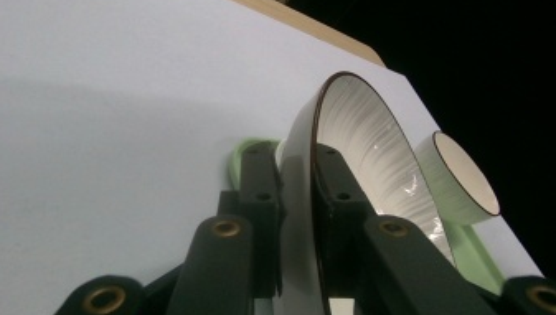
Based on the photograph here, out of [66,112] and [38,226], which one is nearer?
[38,226]

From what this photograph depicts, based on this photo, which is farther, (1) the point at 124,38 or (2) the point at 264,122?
(2) the point at 264,122

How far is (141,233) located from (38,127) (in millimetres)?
80

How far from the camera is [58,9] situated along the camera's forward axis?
24.1 centimetres

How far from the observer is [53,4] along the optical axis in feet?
0.788

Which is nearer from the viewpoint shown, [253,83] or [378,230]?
[378,230]

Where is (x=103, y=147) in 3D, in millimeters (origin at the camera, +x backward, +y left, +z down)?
(-207, 105, -6)

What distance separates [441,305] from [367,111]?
0.146 metres

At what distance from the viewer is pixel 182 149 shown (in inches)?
9.80

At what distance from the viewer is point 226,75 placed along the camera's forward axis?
0.336 meters

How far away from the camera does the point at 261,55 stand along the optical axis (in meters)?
0.404

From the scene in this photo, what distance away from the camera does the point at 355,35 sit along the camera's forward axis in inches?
56.56

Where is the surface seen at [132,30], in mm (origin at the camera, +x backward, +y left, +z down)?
(-281, 118, -103)

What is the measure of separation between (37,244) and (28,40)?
134 millimetres

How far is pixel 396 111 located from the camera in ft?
2.016

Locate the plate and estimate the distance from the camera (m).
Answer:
(367, 129), 0.196 m

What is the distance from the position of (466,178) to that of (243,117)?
31.2 cm

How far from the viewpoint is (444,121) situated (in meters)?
1.186
